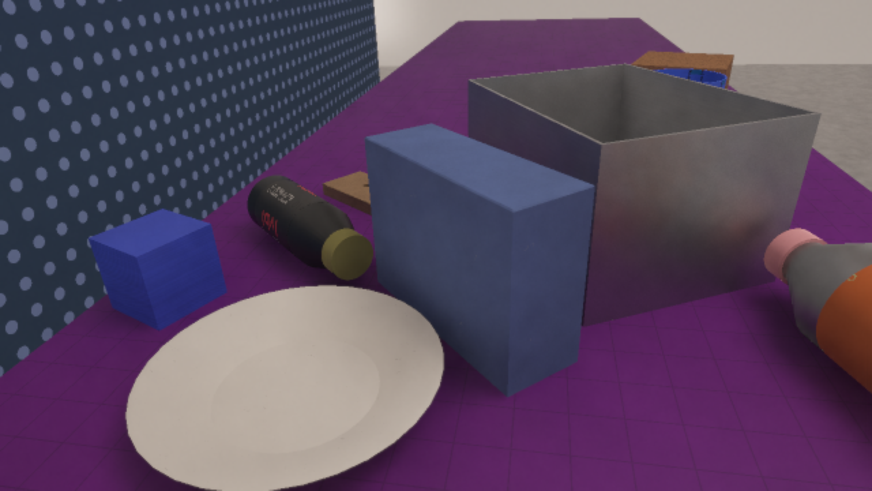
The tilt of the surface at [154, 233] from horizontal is 0 deg.
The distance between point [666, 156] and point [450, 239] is 117mm.
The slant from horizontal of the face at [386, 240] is 90 deg.
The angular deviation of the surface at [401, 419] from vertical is 65 deg.
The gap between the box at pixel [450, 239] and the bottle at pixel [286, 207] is 4mm.
